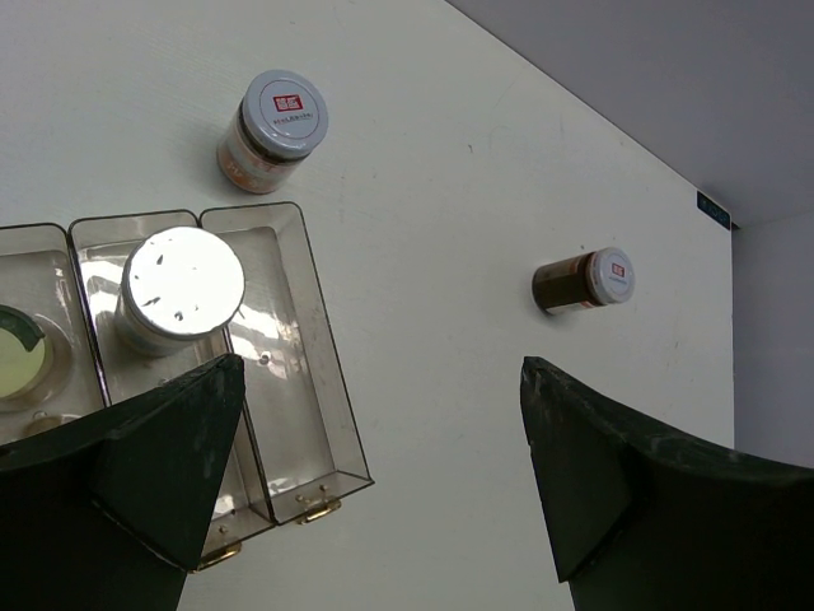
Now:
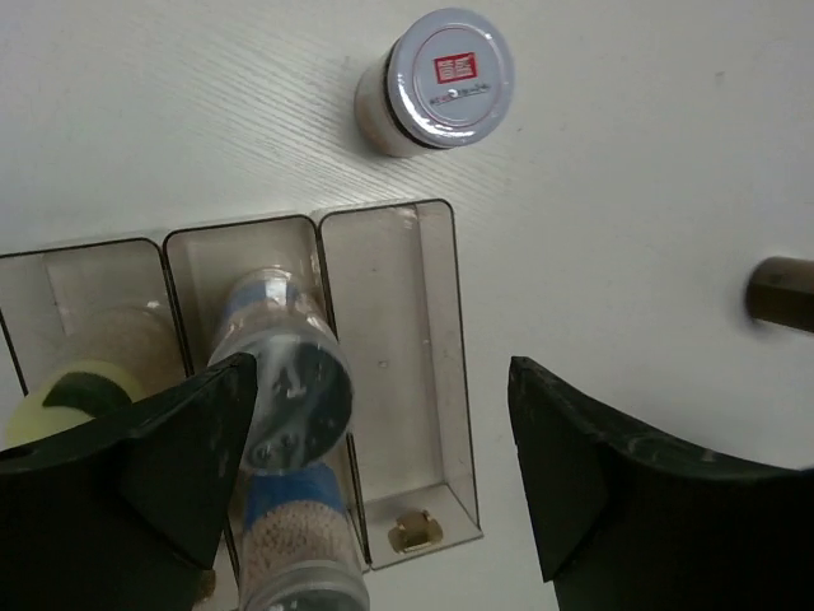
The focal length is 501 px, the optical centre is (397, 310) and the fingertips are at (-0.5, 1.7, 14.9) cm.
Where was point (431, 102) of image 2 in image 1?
[275, 122]
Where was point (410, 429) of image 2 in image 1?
[296, 416]
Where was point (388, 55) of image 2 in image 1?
[240, 102]
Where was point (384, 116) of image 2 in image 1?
[242, 143]
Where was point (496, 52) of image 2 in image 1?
[313, 97]
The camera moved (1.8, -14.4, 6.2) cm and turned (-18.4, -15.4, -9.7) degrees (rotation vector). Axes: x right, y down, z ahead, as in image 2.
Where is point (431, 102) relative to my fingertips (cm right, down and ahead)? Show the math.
Same point in image 1: (275, 122)
Lens distortion: small
Corrected for the turn = (275, 122) rotated by (18.4, 15.4, 9.7) degrees = (457, -98)
Shift in y = -98 - 102 = -200 px
Pixels from centre = -98 - 310 = -408 px
Depth = (focal length × move down - pixels from centre × move ahead) / shift = (501 × (-14.4) - (-408) × 6.2) / (-200) = (-7214.4 - (-2529.6)) / (-200) = -4684.8 / (-200) = 23.4 cm
Right of the camera = (x - centre x) × depth / focal length = (431 - 397) × 23.4 / 501 = 1.6 cm
Down from the camera = (y - centre y) × depth / focal length = (102 - 310) × 23.4 / 501 = -9.7 cm
Offset = (right, down, depth) - fingertips = (1.6, -9.7, 23.4) - (-0.5, 1.7, 14.9) = (2.1, -11.4, 8.5) cm
Between the fingers? no
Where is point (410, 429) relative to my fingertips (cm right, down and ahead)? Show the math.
Same point in image 1: (296, 416)
Lens distortion: small
Corrected for the turn = (296, 416) rotated by (18.4, 15.4, 9.7) degrees = (431, 246)
Shift in y = 246 - 429 = -183 px
Pixels from centre = 246 - 310 = -64 px
Depth = (focal length × move down - pixels from centre × move ahead) / shift = (501 × (-14.4) - (-64) × 6.2) / (-183) = (-7214.4 - (-396.8)) / (-183) = -6817.6 / (-183) = 37.3 cm
Right of the camera = (x - centre x) × depth / focal length = (410 - 397) × 37.3 / 501 = 1.0 cm
Down from the camera = (y - centre y) × depth / focal length = (429 - 310) × 37.3 / 501 = 8.9 cm
Offset = (right, down, depth) - fingertips = (1.0, 8.9, 37.3) - (-0.5, 1.7, 14.9) = (1.5, 7.2, 22.4) cm
Between the fingers? no
